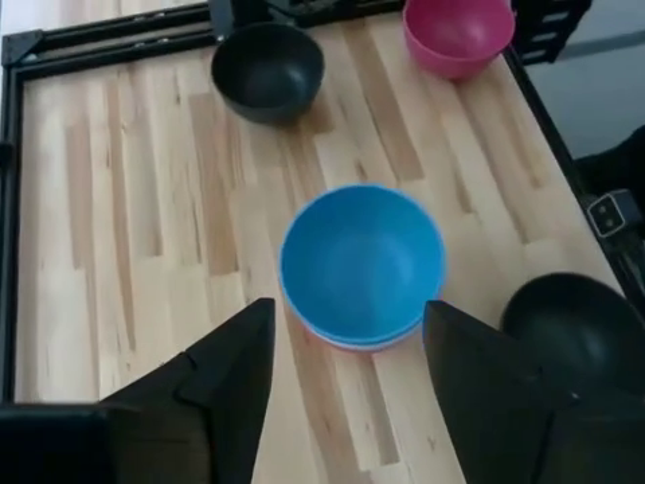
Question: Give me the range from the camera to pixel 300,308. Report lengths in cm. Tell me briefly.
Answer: Along the camera's viewing axis, pixel 300,308 is 39.5 cm out.

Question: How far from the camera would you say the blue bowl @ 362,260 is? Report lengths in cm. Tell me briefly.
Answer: From the viewpoint of this photo, the blue bowl @ 362,260 is 45.1 cm away.

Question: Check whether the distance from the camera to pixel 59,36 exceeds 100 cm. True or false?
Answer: False.

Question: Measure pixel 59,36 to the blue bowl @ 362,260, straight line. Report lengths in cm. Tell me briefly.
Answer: A straight line from pixel 59,36 to the blue bowl @ 362,260 would be 60.6 cm long.

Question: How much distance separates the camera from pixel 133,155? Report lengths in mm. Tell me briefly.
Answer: Pixel 133,155 appears at a camera distance of 611 mm.

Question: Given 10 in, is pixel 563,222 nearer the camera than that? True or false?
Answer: False.

